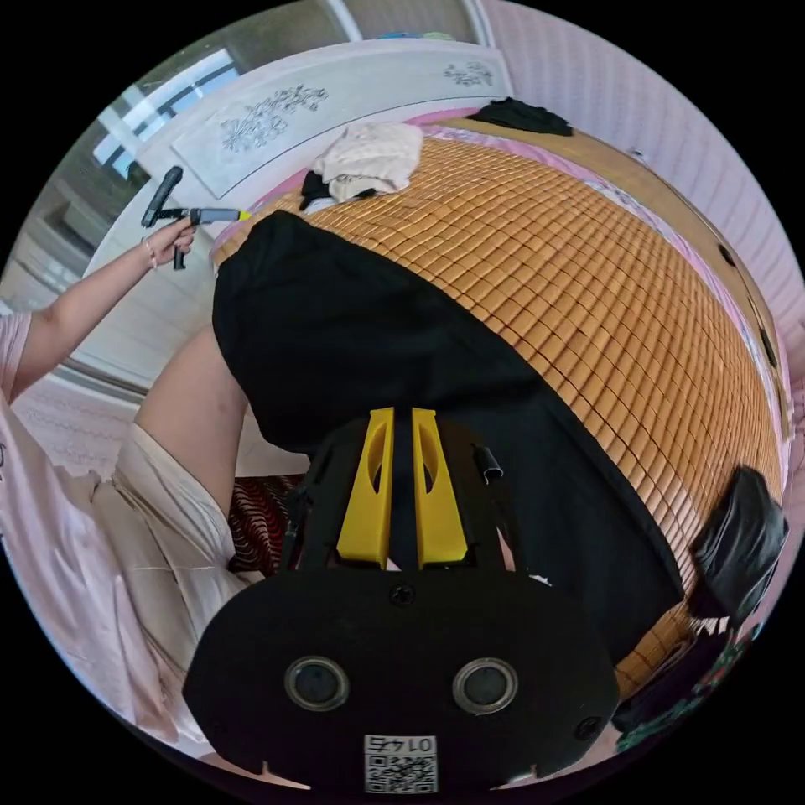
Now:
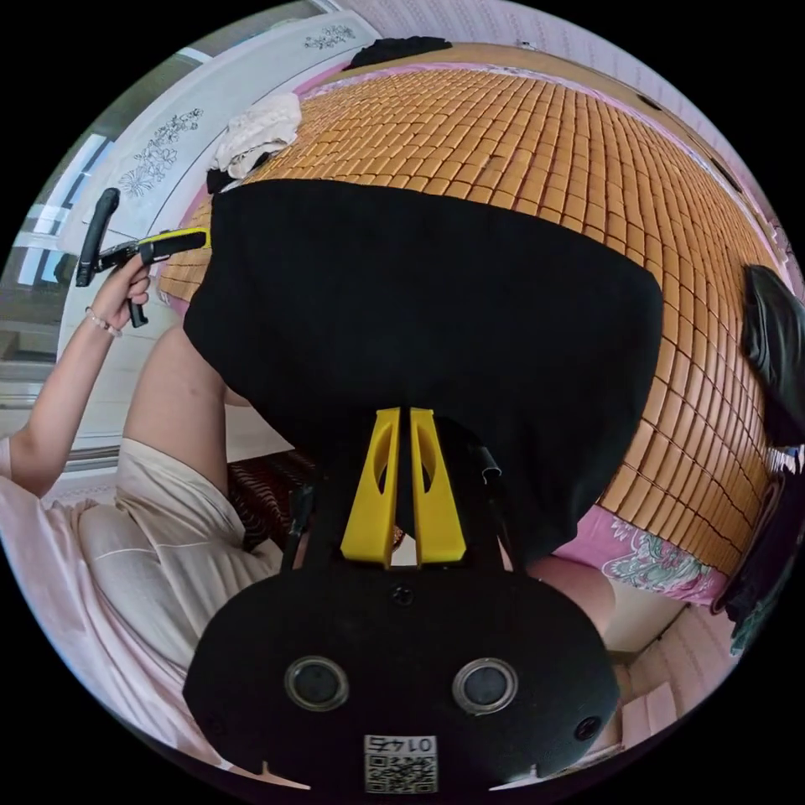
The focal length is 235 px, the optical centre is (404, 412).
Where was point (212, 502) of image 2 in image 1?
[216, 525]
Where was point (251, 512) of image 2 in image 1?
[246, 540]
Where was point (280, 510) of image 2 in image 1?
[271, 543]
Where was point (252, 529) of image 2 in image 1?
[244, 555]
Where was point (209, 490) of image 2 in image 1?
[215, 512]
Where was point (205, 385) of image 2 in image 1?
[232, 405]
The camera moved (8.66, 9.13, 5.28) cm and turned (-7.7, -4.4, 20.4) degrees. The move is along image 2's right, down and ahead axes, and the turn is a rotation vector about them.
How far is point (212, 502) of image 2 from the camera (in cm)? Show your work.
In image 1: (216, 525)
Lens distortion: too large to triangulate
Estimated depth ≈ 27.0 cm
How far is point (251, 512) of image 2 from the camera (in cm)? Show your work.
In image 1: (246, 540)
Lens distortion: too large to triangulate
Estimated depth ≈ 32.2 cm
